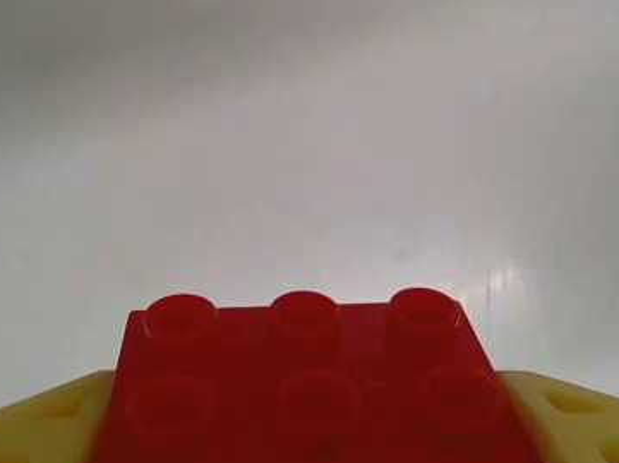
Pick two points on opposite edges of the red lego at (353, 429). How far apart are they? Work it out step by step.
Actual span ≈ 4.8 cm
Edges: (100, 429), (523, 429)
Span in the image = 523 - 100 = 423 px
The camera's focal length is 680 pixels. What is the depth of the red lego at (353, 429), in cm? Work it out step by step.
Depth = focal length × actual span / span in the image = 680 × 4.8 / 423 = 7.7 cm
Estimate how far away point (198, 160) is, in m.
0.187
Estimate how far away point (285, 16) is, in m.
0.184
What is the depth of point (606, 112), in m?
0.202
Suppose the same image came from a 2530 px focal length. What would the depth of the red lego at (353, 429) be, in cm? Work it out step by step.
Depth = focal length × actual span / span in the image = 2530 × 4.8 / 423 = 28.7 cm
